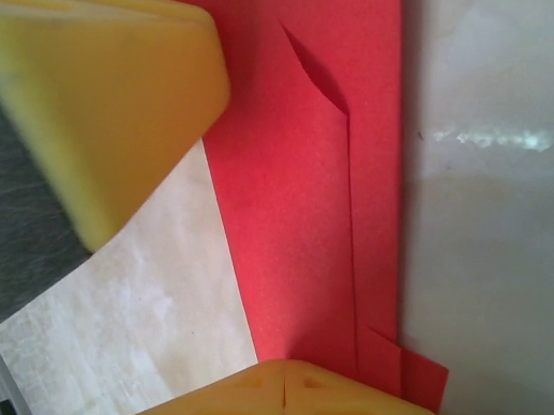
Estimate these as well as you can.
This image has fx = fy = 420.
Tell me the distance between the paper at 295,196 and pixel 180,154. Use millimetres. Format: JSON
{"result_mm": 24}

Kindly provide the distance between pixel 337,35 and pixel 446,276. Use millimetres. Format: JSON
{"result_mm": 42}

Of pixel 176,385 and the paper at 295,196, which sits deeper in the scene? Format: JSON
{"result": "pixel 176,385"}

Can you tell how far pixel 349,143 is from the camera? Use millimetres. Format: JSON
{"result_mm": 72}

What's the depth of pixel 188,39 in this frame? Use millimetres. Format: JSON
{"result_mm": 65}

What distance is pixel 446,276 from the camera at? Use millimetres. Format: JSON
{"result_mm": 64}

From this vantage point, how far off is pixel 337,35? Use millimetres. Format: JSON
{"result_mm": 69}

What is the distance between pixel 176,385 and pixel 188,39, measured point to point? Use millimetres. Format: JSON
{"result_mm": 114}

